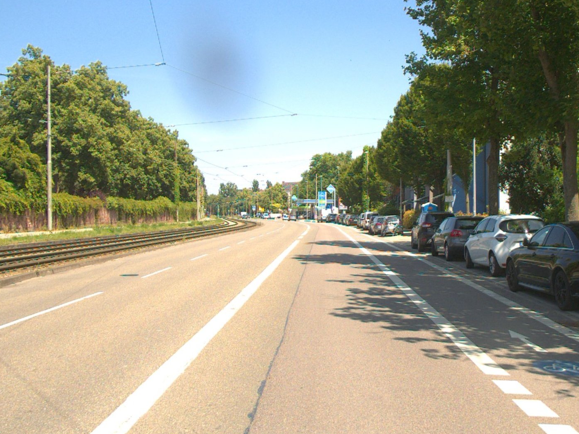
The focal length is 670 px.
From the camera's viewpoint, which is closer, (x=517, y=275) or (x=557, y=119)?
(x=517, y=275)

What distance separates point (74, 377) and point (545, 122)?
1617 centimetres

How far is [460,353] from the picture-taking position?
24.9ft

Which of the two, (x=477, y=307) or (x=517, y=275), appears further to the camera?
(x=517, y=275)

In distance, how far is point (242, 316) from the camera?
33.0ft

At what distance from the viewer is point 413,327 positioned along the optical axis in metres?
9.22

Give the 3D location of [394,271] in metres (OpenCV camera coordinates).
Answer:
(2.98, 1.47, 18.86)

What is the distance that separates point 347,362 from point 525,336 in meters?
3.21

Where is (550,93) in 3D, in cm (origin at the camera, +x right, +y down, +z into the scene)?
(751, -340, 1870)

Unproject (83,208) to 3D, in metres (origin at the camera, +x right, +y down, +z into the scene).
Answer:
(-17.68, -0.70, 58.89)

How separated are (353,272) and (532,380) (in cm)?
1158

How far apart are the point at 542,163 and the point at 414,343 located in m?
27.7

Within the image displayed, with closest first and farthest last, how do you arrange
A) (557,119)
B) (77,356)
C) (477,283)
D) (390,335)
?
(77,356) → (390,335) → (477,283) → (557,119)

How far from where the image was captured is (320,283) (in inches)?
587

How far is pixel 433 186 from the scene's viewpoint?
5718 centimetres

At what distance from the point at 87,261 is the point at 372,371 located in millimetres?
19278

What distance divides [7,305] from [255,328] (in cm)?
571

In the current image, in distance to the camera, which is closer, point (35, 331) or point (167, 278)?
point (35, 331)

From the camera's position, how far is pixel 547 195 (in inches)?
1303

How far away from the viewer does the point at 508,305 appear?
11941 millimetres

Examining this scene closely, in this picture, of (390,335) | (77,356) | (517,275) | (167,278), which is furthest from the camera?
(167,278)

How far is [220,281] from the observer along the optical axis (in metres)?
15.5

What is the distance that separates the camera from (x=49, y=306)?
12.1m
